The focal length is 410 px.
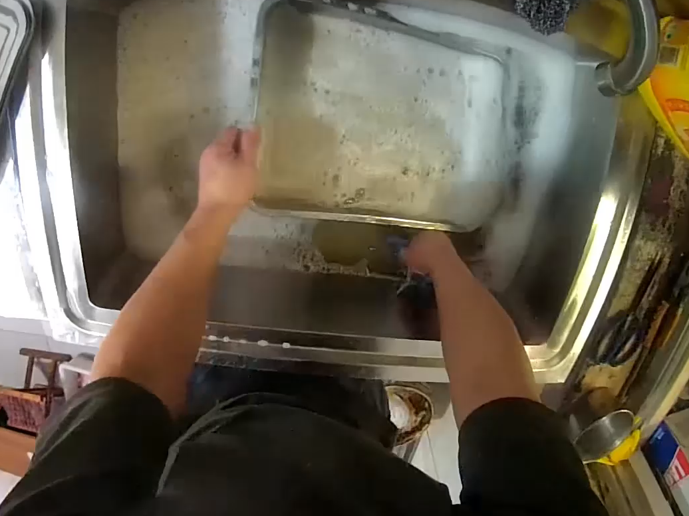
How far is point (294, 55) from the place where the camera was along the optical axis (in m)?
0.481

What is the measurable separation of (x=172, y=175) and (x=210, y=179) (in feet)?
0.553

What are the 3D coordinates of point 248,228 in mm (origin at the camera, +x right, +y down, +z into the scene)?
(-148, -47, 627)

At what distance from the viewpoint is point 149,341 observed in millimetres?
338

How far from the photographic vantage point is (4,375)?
1428mm

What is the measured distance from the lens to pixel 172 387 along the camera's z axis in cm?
34.7

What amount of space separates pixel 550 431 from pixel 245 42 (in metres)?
0.572

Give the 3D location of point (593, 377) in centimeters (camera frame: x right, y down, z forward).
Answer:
(45.0, 19.5, 60.4)

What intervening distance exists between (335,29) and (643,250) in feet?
1.737

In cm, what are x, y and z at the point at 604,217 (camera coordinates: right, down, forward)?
(35.5, -5.7, 47.0)

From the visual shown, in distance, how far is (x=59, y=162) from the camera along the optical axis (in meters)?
0.379

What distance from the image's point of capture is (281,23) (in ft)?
1.494

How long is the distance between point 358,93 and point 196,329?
36.7cm

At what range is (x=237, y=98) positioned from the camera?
53.1 centimetres

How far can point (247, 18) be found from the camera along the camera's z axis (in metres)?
0.477

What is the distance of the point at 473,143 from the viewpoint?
0.585m
